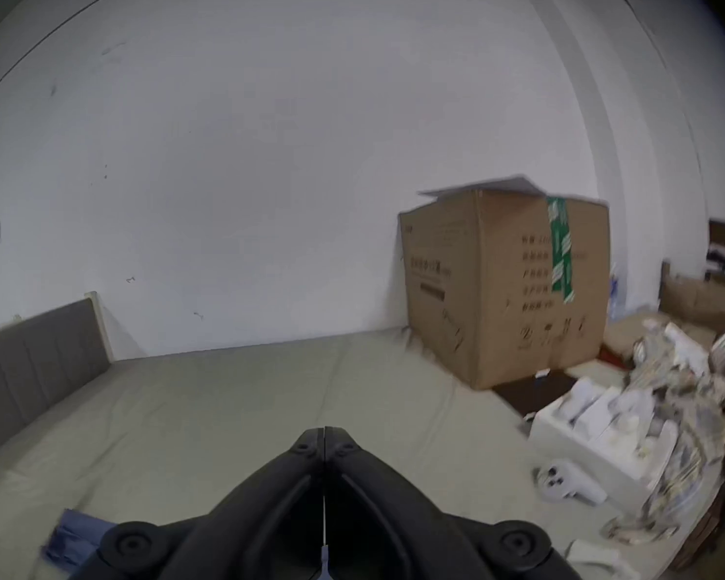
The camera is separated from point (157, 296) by 102 centimeters.
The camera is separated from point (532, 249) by 60 centimeters.
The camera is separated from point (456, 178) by 117 centimeters.
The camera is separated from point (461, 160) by 116 centimeters.
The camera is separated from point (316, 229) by 111 centimeters.
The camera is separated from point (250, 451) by 46 centimeters.
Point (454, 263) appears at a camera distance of 72 centimeters.
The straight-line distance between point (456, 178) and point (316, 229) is 67 centimeters.
